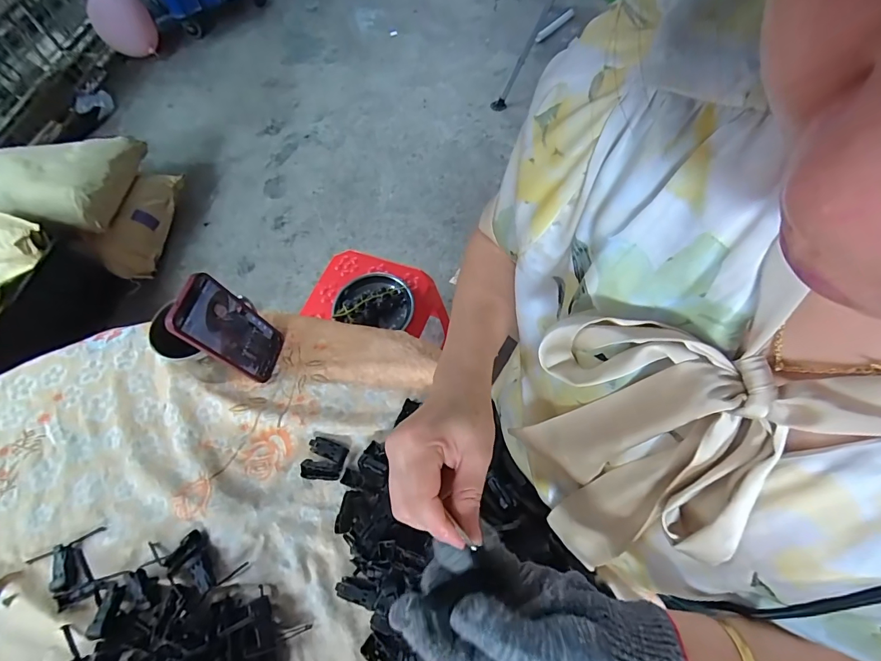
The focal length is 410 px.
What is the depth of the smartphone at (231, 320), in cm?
50.6
